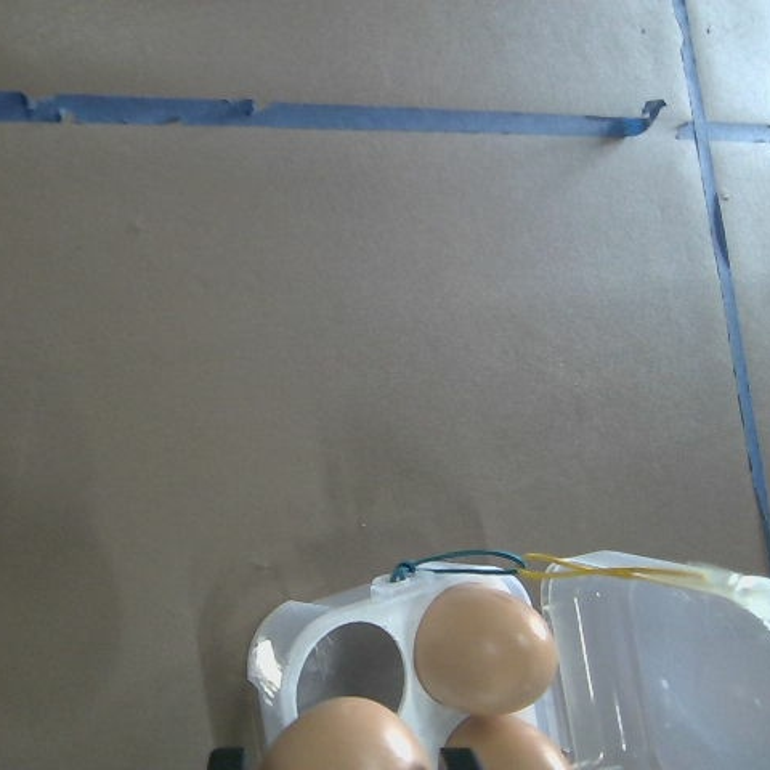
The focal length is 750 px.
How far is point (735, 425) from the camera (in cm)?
39.3
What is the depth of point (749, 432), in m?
0.398
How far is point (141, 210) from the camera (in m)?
0.258
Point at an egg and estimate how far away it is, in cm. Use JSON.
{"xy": [485, 645], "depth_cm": 24.7}
